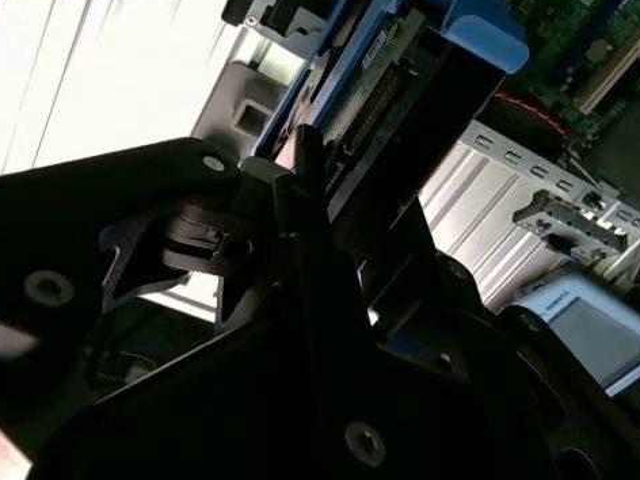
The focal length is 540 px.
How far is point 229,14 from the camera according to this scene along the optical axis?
26.4cm

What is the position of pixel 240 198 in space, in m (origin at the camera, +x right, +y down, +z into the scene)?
(-0.017, -0.009, 0.112)

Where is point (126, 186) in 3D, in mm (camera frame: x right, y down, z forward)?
(-33, -9, 91)

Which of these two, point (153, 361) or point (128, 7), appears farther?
point (153, 361)

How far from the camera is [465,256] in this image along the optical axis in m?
0.591

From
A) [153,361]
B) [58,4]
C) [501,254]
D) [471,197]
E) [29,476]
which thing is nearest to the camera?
[29,476]

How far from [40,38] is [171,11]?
0.365 feet

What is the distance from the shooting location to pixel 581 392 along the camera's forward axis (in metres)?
0.108

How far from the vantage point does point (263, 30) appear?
0.272 meters

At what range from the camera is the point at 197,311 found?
2.000 feet

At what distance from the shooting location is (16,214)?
0.076 m

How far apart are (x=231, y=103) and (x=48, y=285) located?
41.4 centimetres

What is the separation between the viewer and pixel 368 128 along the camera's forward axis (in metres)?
0.134

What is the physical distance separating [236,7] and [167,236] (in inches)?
7.74

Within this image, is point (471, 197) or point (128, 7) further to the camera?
point (471, 197)

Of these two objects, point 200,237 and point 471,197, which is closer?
point 200,237

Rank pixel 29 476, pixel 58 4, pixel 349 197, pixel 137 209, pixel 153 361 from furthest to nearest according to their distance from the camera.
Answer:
pixel 153 361 > pixel 58 4 > pixel 349 197 > pixel 137 209 > pixel 29 476

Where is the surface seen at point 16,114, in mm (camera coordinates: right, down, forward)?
(-267, -111, 460)

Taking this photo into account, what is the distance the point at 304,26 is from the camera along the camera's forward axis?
0.270 metres

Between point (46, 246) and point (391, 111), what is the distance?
0.275ft

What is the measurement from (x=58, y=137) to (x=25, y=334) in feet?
1.546

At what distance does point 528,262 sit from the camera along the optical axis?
60.3cm
